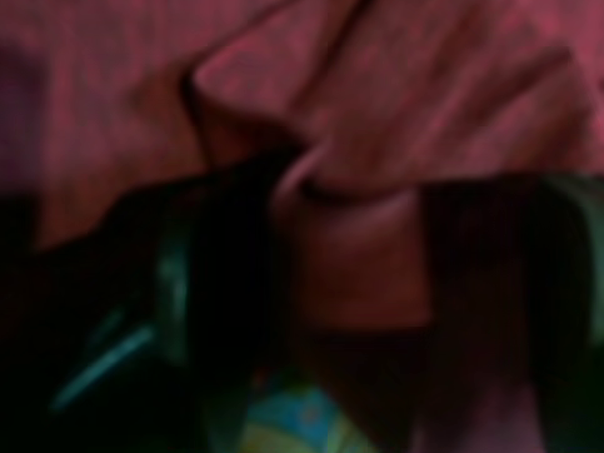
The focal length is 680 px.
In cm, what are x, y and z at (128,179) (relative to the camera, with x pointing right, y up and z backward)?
(-2.5, 0.7, -10.8)

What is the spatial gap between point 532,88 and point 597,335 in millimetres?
54

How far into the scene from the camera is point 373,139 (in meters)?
0.11

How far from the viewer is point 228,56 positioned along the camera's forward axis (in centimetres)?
10.9

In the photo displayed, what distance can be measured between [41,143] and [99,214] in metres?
0.01

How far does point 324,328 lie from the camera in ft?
0.36

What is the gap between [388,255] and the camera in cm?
10.8

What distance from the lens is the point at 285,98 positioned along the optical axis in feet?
0.36

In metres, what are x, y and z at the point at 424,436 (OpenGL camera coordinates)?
(0.020, -0.034, -0.106)

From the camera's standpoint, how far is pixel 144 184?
0.353 ft

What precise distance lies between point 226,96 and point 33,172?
0.101ft

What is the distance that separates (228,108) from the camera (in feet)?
0.35

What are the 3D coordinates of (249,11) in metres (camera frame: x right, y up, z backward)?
(-0.007, 0.034, -0.113)

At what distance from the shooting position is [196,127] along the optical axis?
0.11 metres

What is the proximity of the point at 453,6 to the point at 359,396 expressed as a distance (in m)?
0.07

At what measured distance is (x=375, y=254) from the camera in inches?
4.25
